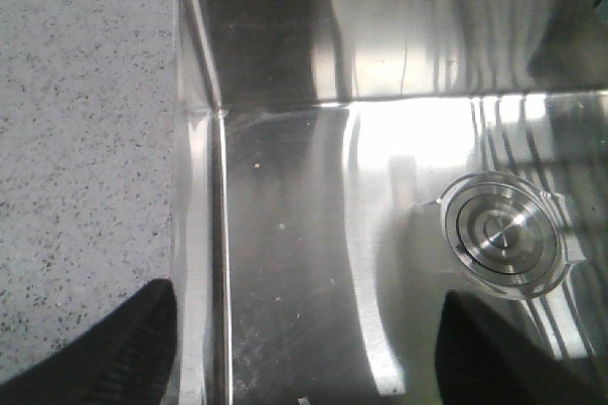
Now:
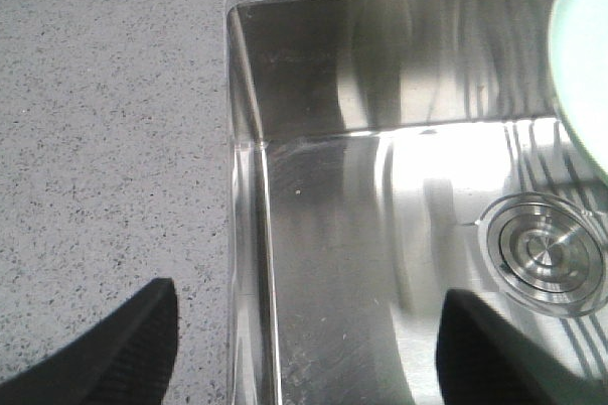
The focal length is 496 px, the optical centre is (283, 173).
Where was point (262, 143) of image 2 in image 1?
[220, 111]
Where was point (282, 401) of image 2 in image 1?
[233, 382]
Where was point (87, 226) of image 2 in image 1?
[12, 221]
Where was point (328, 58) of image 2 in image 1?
[292, 27]
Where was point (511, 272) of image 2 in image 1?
[467, 252]
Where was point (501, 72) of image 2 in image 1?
[471, 47]
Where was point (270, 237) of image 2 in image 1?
[226, 213]
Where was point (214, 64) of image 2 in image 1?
[162, 37]
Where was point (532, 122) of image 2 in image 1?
[498, 99]
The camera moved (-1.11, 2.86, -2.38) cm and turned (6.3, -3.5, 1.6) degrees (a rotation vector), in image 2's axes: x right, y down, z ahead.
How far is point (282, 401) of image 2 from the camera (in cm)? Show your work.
Match in image 1: (233, 382)
Lens distortion: small
With the camera's turn undone = (233, 382) rotated by (-6.3, 3.5, -1.6) degrees = (269, 450)
Disparity in y = 450 - 401 = 49 px
Pixels from centre = 450 - 173 = 277 px
Depth = (focal length · move down - pixels from centre · move ahead) / disparity = (496 · 2.86 - 277 · (-2.38)) / 49 = (1418.56 - (-659.26)) / 49 = 2077.82 / 49 = 42.4 cm
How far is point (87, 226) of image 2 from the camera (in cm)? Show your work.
Match in image 1: (12, 221)
Lens distortion: small
With the camera's turn undone = (12, 221) rotated by (-6.3, 3.5, -1.6) degrees = (48, 282)
Disparity in y = 282 - 226 = 56 px
Pixels from centre = 282 - 173 = 109 px
Depth = (focal length · move down - pixels from centre · move ahead) / disparity = (496 · 2.86 - 109 · (-2.38)) / 56 = (1418.56 - (-259.42)) / 56 = 1677.98 / 56 = 30.0 cm
